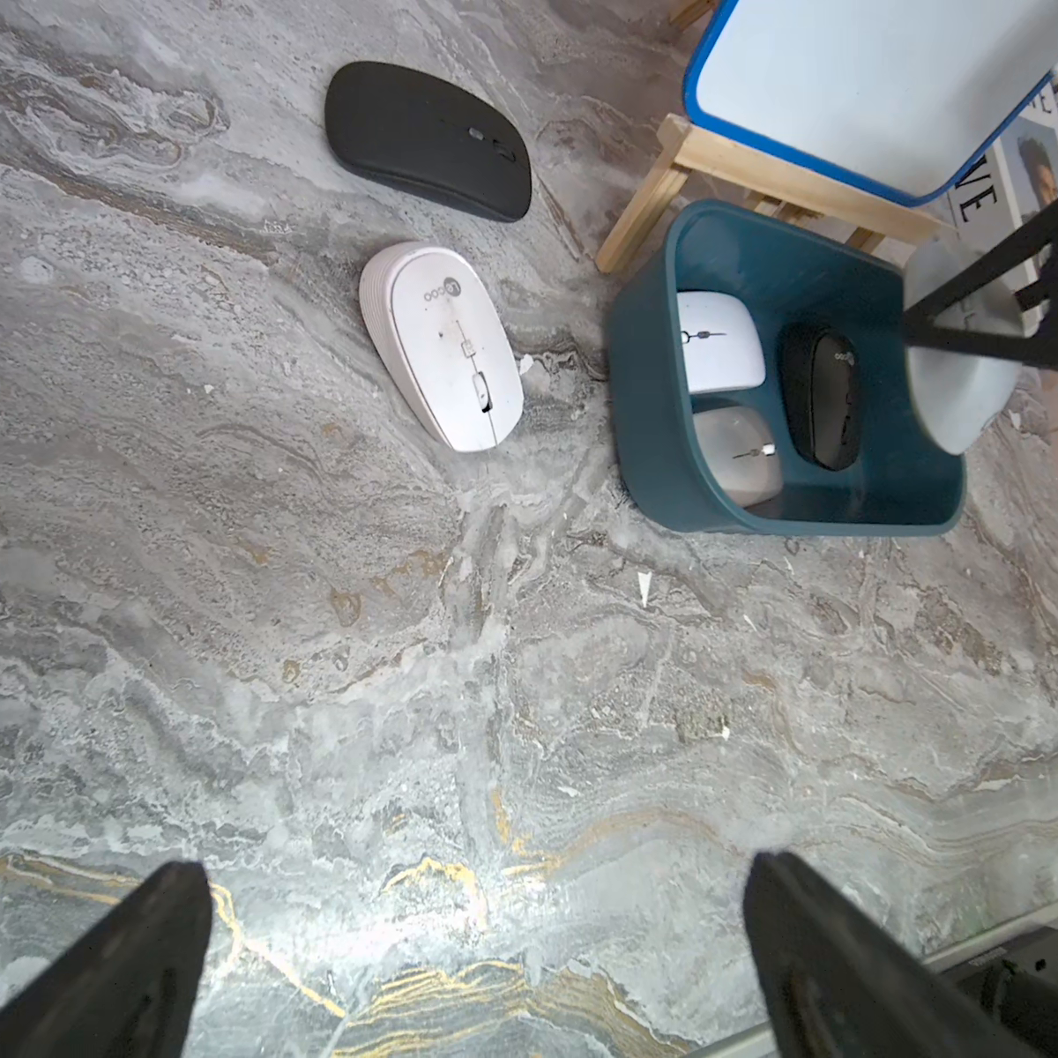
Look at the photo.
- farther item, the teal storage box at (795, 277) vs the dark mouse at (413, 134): The teal storage box
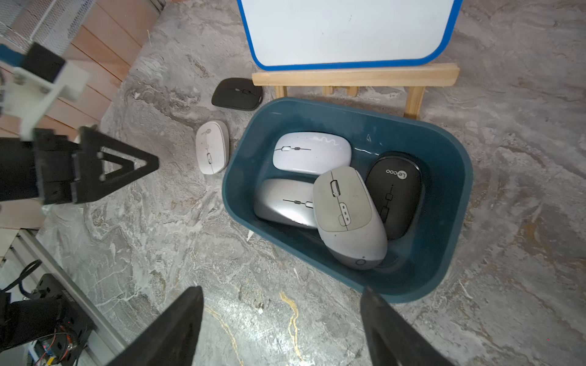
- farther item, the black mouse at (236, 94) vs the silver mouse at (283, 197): The black mouse
